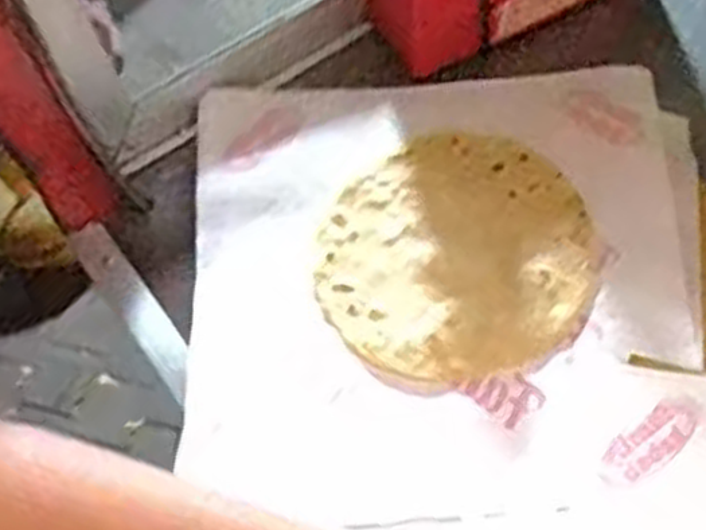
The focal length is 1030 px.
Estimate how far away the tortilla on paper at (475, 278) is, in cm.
53.7
